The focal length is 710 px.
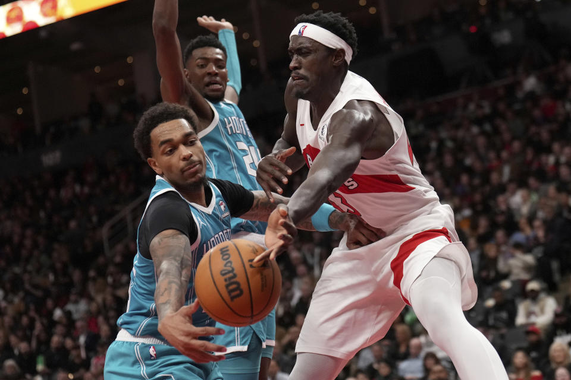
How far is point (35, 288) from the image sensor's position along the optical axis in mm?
16547

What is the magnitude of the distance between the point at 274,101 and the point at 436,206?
48.6 feet

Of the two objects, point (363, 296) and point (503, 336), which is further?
point (503, 336)

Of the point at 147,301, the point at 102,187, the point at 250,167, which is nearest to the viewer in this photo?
the point at 147,301

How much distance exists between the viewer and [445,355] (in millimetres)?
9031

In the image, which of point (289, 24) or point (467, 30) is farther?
point (289, 24)

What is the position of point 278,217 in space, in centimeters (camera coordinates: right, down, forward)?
(-3, 11, 298)

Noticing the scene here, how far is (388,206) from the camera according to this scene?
3.95 metres

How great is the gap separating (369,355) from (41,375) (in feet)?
21.5

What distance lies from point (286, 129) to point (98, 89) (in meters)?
23.7

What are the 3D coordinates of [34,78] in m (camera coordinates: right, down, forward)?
(-8.78, -3.91, 24.92)

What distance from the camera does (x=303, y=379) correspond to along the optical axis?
12.9 feet

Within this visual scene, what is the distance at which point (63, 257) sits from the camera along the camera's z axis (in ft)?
56.4

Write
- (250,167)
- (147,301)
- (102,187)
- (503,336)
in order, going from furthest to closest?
(102,187)
(503,336)
(250,167)
(147,301)

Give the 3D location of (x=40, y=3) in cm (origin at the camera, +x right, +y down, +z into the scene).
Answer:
(-536, -408, 1557)

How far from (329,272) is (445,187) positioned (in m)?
8.92

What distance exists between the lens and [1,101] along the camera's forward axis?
27375mm

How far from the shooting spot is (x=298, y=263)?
1241 centimetres

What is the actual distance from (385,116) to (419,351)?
6033mm

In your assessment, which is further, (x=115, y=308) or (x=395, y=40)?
(x=395, y=40)

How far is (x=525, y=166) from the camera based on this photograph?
12.2 m

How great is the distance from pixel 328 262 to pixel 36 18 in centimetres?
1346

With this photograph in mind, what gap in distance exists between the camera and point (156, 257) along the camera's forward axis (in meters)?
3.17
